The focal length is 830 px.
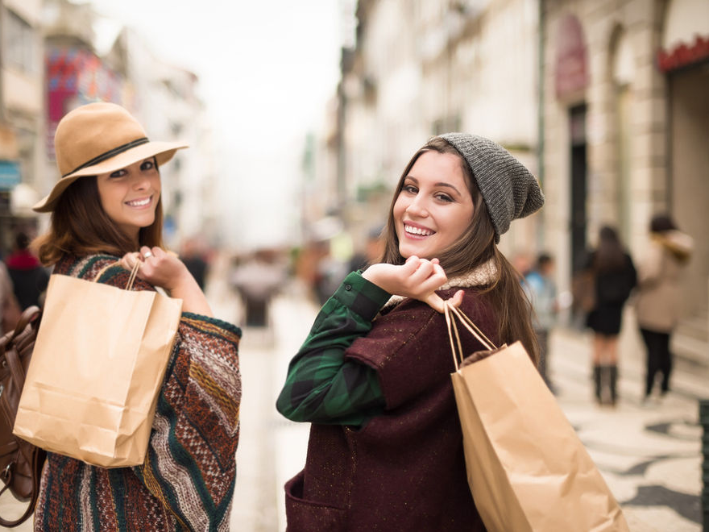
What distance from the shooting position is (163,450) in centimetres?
224

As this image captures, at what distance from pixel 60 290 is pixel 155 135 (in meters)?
72.1

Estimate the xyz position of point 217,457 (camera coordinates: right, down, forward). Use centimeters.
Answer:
(-39, 55, 235)

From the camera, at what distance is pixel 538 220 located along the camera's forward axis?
1816 centimetres

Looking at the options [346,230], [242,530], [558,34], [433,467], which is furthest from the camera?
[346,230]

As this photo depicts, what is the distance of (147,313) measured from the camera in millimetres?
2144

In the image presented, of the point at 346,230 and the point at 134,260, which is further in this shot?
the point at 346,230

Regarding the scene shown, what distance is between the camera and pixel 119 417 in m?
2.10

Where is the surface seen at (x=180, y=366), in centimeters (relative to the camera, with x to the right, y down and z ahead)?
(-47, 27, 225)

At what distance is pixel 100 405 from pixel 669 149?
473 inches

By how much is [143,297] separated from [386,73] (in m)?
42.6

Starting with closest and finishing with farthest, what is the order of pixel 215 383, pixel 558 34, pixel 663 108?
1. pixel 215 383
2. pixel 663 108
3. pixel 558 34

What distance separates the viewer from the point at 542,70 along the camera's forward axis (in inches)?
695

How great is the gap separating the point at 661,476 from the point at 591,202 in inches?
376

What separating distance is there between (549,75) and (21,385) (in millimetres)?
16175

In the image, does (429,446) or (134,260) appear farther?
(134,260)

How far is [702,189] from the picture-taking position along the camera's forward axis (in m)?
12.5

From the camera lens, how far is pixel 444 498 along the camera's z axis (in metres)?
1.96

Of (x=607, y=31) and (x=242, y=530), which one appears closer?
(x=242, y=530)

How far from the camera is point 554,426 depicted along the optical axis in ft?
5.91

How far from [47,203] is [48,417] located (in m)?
0.71

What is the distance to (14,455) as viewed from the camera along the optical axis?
8.56 feet

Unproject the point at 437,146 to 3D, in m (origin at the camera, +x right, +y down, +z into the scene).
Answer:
(0.21, -0.31, 2.13)
